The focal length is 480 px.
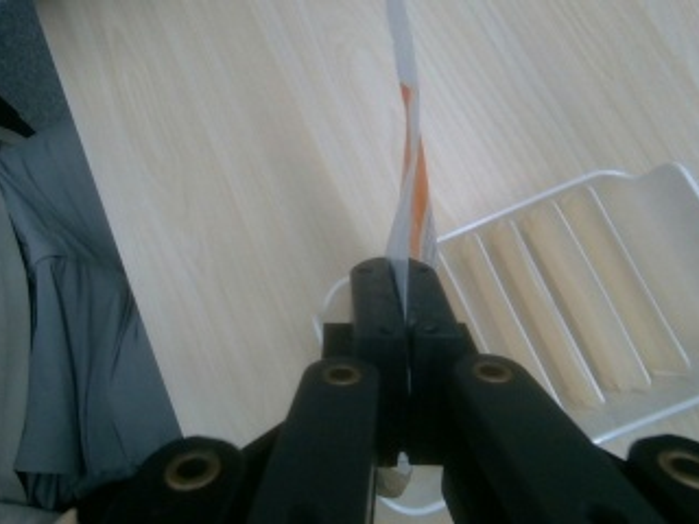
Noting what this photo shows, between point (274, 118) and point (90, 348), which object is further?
point (90, 348)

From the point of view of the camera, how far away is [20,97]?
3.744 feet

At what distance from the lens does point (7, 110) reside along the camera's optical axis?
0.57 meters

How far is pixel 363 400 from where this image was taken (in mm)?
67

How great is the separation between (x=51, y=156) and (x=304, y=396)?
0.54 metres

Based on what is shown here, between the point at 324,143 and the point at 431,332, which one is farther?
the point at 324,143

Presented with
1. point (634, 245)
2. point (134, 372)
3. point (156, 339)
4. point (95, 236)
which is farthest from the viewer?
point (95, 236)

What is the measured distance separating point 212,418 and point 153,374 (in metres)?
0.10

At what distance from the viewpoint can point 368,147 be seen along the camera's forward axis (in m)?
0.39

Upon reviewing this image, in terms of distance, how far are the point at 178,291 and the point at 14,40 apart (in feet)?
3.94

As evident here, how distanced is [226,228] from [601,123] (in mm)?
309

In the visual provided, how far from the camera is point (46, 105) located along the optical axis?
3.709ft

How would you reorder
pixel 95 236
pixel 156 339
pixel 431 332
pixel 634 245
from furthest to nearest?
pixel 95 236
pixel 156 339
pixel 634 245
pixel 431 332

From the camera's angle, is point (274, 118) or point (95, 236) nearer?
point (274, 118)

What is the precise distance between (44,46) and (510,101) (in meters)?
1.24

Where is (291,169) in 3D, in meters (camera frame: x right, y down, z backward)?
(-0.048, -0.077, -0.394)

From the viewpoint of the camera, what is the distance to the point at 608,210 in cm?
31.6

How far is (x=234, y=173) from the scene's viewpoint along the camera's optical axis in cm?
39.9

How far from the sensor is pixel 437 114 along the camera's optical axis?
15.26 inches

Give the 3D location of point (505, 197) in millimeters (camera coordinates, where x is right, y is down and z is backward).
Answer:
(120, -50, -368)

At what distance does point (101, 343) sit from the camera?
1.476ft

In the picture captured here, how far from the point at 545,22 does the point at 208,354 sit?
385 millimetres

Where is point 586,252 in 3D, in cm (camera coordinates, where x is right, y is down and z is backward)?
(15.4, -0.6, -31.0)
